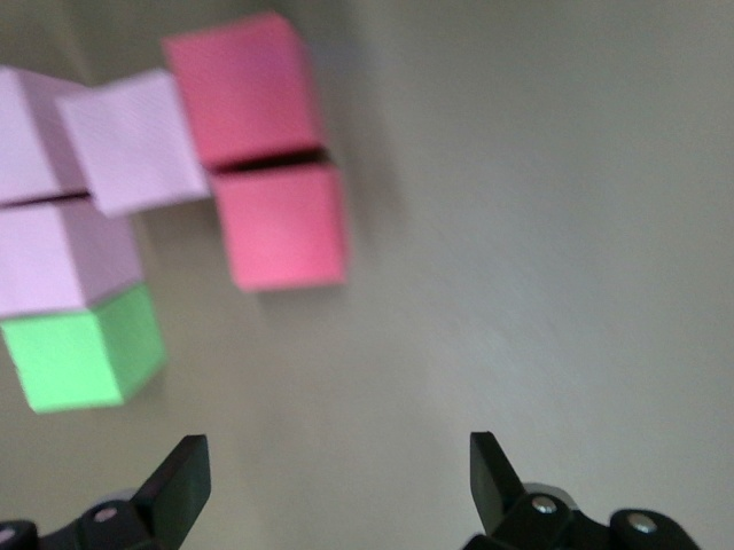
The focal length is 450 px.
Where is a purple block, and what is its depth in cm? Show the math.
Position in the image: (39, 166)
Endpoints: (42, 76), (42, 198)
Size in pixels = 198 - 76 = 122 px
Physical size ≈ 6.5 cm
Depth = focal length * physical size / size in pixels = 450 * 6.5 / 122 = 24.0 cm
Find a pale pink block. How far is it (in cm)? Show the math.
Position in the image: (129, 126)
Endpoints: (113, 83), (153, 206)
Size in pixels = sqrt((153 - 113)^2 + (206 - 83)^2) = 129 px
Physical size ≈ 6.1 cm
Depth = focal length * physical size / size in pixels = 450 * 6.1 / 129 = 21.3 cm
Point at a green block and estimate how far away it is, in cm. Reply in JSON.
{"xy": [80, 360], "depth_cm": 26.9}
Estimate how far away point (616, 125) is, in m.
0.267
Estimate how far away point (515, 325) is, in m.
0.305
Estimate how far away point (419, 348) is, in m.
0.313
